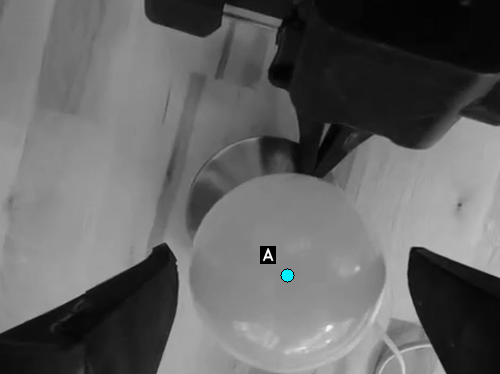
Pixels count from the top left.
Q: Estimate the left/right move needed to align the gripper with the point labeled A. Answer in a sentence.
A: With respect to the gripper tips, the lateral displacement of the point labeled A is 0.003 meters to the left.
